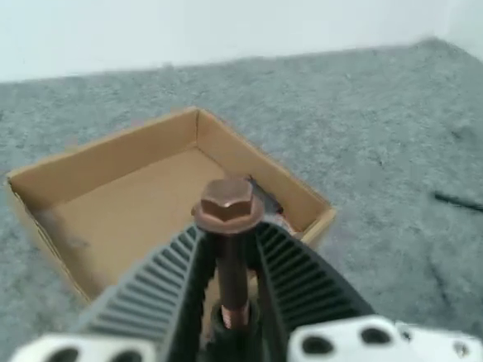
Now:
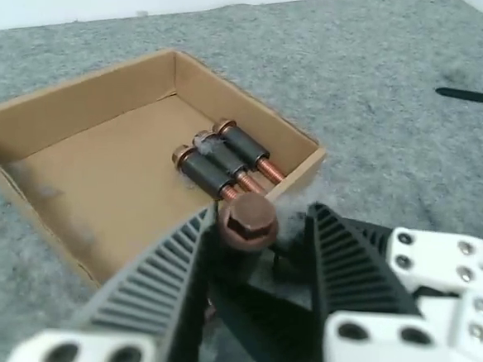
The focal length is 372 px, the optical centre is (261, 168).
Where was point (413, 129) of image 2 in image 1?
[421, 185]
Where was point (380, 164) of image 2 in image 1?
[388, 221]
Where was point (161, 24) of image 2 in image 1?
[185, 75]
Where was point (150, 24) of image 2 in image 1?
[175, 75]
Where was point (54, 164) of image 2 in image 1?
[82, 214]
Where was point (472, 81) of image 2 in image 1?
[478, 138]
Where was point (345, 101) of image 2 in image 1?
[355, 156]
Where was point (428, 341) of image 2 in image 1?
on the gripper
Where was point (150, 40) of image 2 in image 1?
[174, 91]
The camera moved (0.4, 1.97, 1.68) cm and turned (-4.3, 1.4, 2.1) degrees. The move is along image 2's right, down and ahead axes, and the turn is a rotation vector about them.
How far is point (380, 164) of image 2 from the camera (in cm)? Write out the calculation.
Match in image 1: (388, 221)
Lens distortion: small
Without the rotation = (388, 221) rotated by (4.3, -1.4, -2.1) degrees = (378, 188)
Parallax in y = 188 - 164 = 24 px
Pixels from centre = 188 - 168 = 20 px
Depth = (focal length * move down - pixels from centre * move ahead) / parallax = (372 * 1.97 - 20 * 1.68) / 24 = (732.84 - 33.6) / 24 = 699.24 / 24 = 29.1 cm
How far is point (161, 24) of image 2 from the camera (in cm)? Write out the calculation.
Match in image 1: (185, 75)
Lens distortion: small
Without the rotation = (185, 75) rotated by (4.3, -1.4, -2.1) degrees = (170, 47)
Parallax in y = 47 - 24 = 23 px
Pixels from centre = 47 - 168 = -121 px
Depth = (focal length * move down - pixels from centre * move ahead) / parallax = (372 * 1.97 - (-121) * 1.68) / 23 = (732.84 - (-203.28)) / 23 = 936.12 / 23 = 40.7 cm
